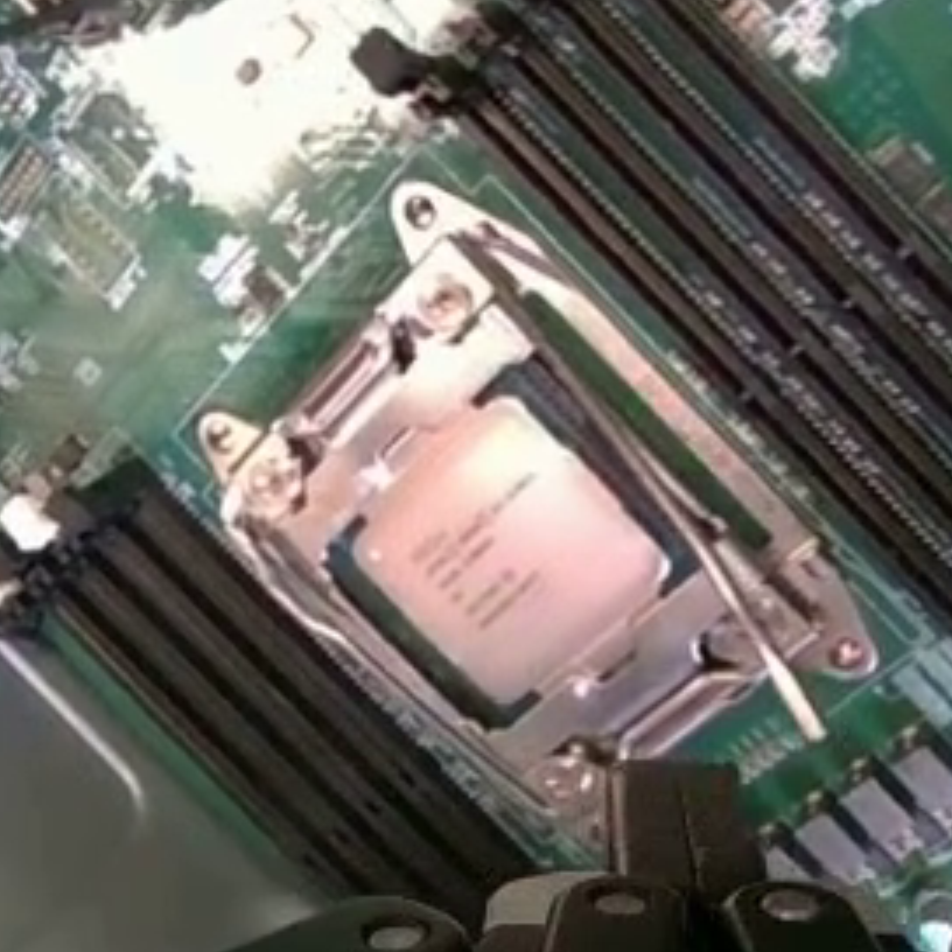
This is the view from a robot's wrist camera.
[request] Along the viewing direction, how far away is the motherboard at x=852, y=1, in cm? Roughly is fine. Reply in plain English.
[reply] From the viewpoint of this photo, the motherboard at x=852, y=1 is 19 cm away.
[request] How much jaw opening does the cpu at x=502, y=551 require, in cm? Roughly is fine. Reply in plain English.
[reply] Side to side, the width of the cpu at x=502, y=551 is about 4 cm.
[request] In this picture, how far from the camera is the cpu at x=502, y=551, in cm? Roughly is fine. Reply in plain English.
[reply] From the lens, the cpu at x=502, y=551 is about 22 cm away.
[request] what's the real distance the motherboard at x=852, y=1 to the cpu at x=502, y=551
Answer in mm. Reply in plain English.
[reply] The distance separating the motherboard at x=852, y=1 and the cpu at x=502, y=551 is roughly 98 mm.
